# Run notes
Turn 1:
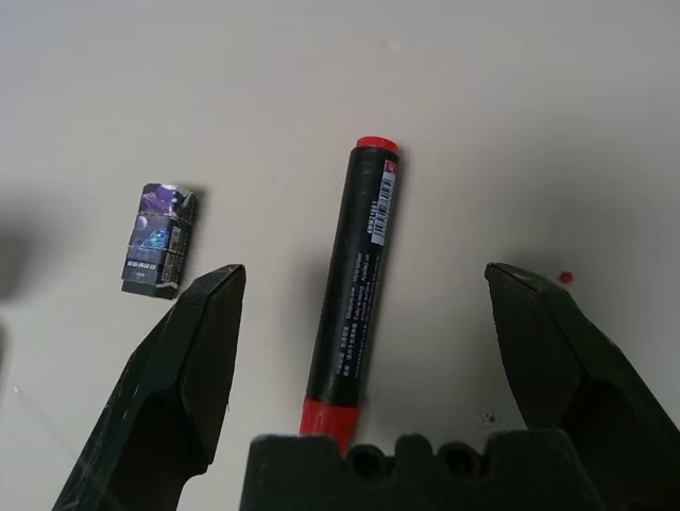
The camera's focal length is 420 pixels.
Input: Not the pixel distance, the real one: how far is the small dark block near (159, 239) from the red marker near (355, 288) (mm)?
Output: 77 mm
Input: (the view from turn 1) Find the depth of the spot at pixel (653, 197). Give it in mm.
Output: 133 mm
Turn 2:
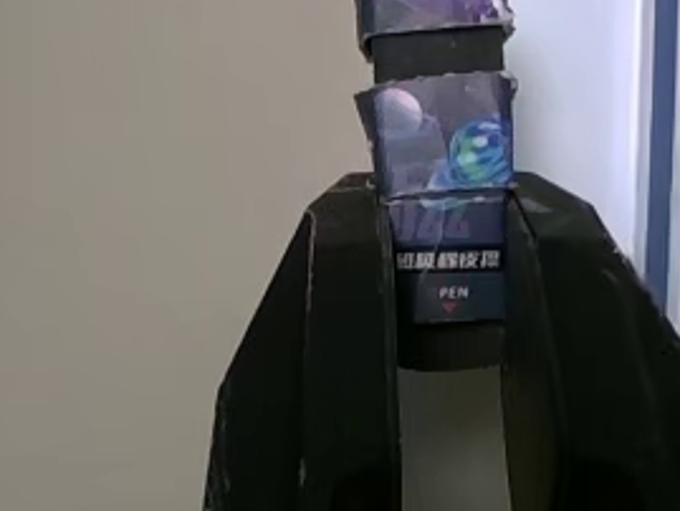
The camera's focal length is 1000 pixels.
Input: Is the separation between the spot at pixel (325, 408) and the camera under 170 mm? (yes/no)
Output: Yes
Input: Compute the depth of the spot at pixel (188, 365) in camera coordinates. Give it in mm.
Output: 144 mm
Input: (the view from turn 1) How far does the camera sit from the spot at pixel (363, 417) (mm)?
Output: 145 mm
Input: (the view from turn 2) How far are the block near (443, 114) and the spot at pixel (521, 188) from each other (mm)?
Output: 13 mm
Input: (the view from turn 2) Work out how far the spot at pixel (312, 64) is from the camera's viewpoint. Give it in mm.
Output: 147 mm
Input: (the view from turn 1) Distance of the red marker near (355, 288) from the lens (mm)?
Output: 141 mm
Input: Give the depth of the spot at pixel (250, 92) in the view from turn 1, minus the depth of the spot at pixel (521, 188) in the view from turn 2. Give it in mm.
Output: 53 mm
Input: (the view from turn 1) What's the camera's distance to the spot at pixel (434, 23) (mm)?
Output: 159 mm
